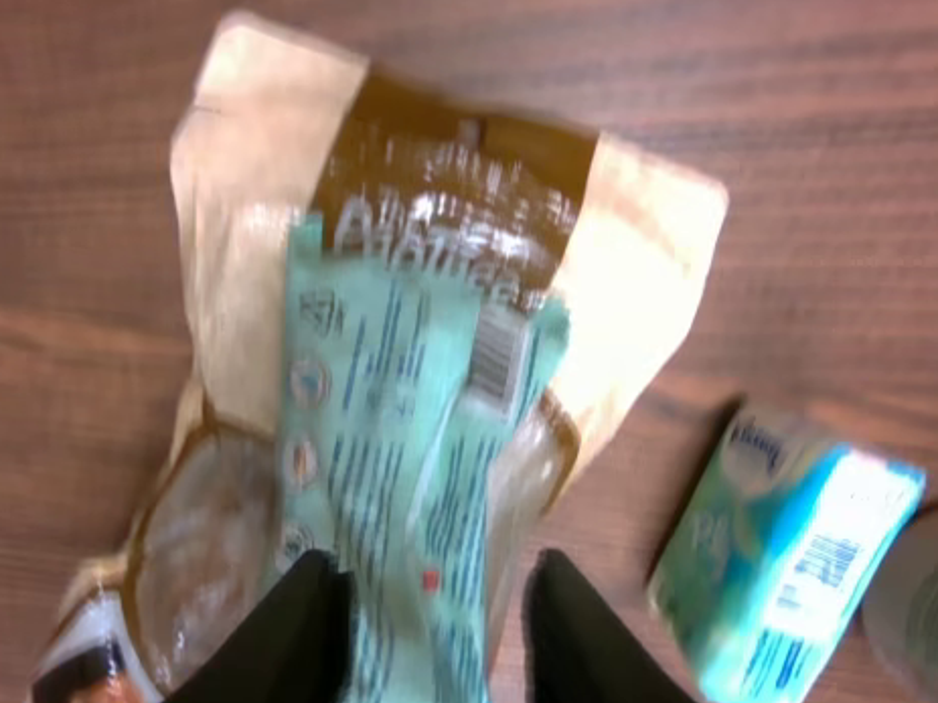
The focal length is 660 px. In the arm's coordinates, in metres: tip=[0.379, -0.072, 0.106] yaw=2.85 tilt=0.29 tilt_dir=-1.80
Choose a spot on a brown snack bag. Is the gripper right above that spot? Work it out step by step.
Brown snack bag: pixel (521, 203)
Going straight down, the gripper lands at: (419, 452)
Gap right in the image ≈ 0.026 m
Gap up in the image ≈ 0.060 m
Image right, in the arm's axes = (cos(yaw), sin(yaw)) = (cos(2.85), sin(2.85)) = (-0.958, 0.287)
Image up, in the arm's axes = (-sin(yaw), cos(yaw)) = (-0.287, -0.958)
Move = gap right · image right + gap up · image up = 0.026 · (-0.958, 0.287) + 0.060 · (-0.287, -0.958) = (-0.042, -0.050) m
Goal = tip + move = (0.379, -0.072) + (-0.042, -0.050) = (0.337, -0.122) m
Distance to move = √((-0.042)² + (-0.050)²) = 0.065 m
Lined up (within 0.02 m)? 0.065 ≥ 0.02, so no
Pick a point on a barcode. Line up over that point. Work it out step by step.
Barcode: pixel (493, 373)
Going straight down, the gripper lands at: (419, 452)
Gap right in the image ≈ 0.018 m
Gap up in the image ≈ 0.017 m
Image right, in the arm's axes = (cos(yaw), sin(yaw)) = (cos(2.85), sin(2.85)) = (-0.958, 0.287)
Image up, in the arm's axes = (-sin(yaw), cos(yaw)) = (-0.287, -0.958)
Move = gap right · image right + gap up · image up = 0.018 · (-0.958, 0.287) + 0.017 · (-0.287, -0.958) = (-0.022, -0.011) m
Goal = tip + move = (0.379, -0.072) + (-0.022, -0.011) = (0.357, -0.083) m
Distance to move = √((-0.022)² + (-0.011)²) = 0.025 m
Lined up before the move (within 0.02 m)? 0.025 ≥ 0.02, so no
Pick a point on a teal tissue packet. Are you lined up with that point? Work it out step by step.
Teal tissue packet: pixel (805, 503)
Going straight down, the gripper lands at: (419, 452)
Gap right in the image ≈ 0.092 m
Gap up in the image ≈ -0.011 m
Image right, in the arm's axes = (cos(yaw), sin(yaw)) = (cos(2.85), sin(2.85)) = (-0.958, 0.287)
Image up, in the arm's axes = (-sin(yaw), cos(yaw)) = (-0.287, -0.958)
Move = gap right · image right + gap up · image up = 0.092 · (-0.958, 0.287) + (-0.011) · (-0.287, -0.958) = (-0.085, 0.037) m
Goal = tip + move = (0.379, -0.072) + (-0.085, 0.037) = (0.294, -0.035) m
Distance to move = √((-0.085)² + 0.037²) = 0.093 m
Lined up (within 0.02 m)? 0.093 ≥ 0.02, so no
